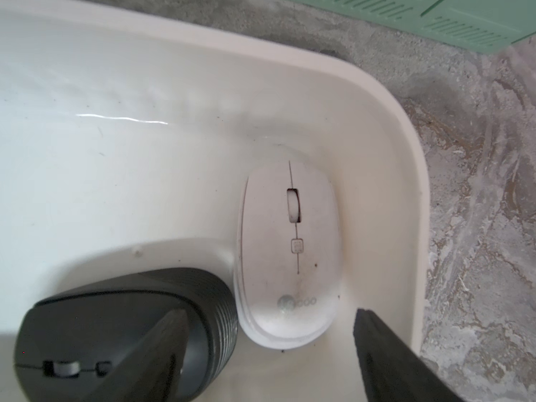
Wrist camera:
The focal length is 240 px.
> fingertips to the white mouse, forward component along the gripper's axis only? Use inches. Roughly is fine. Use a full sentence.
Only counting the approach direction, the white mouse is forward of the fingertip plane by 1 inch.
